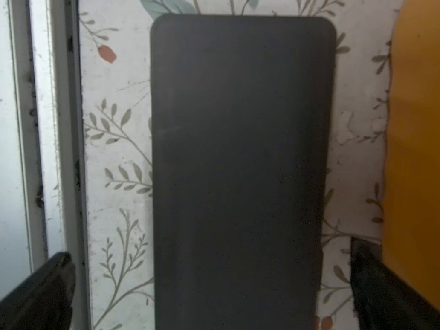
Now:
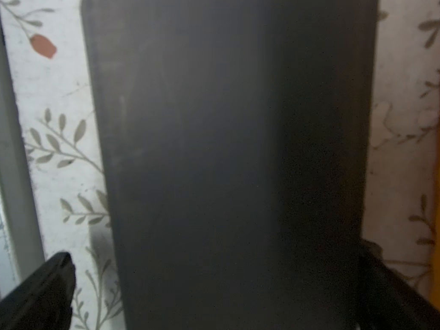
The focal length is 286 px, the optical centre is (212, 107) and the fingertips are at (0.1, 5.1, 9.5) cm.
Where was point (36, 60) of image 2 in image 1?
[100, 63]
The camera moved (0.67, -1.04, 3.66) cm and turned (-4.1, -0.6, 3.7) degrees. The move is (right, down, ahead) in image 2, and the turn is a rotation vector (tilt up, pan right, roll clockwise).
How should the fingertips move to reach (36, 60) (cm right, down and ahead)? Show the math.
Match in image 1: (100, 63)
Lens distortion: small
With the camera's turn undone = (100, 63) rotated by (4.1, 0.6, -3.7) degrees = (99, 49)
Parallax in x = 99 − 36 = 63 px
Pixels from centre = 99 − 212 = -113 px
Depth = (focal length × move right − pixels from centre × move ahead) / parallax = (286 × 0.67 − (-113) × 3.66) / 63 = (191.62 − (-413.58)) / 63 = 605.2 / 63 = 9.6 cm
Right of the camera = (x − centre x) × depth / focal length = (36 − 212) × 9.6 / 286 = -5.9 cm
Down from the camera = (y − centre y) × depth / focal length = (60 − 107) × 9.6 / 286 = -1.6 cm
Offset = (right, down, depth) − fingertips = (-5.9, -1.6, 9.6) − (0.1, 5.1, 9.5) = (-6.0, -6.7, 0.1) cm
Is that point where the fingertips would close? no
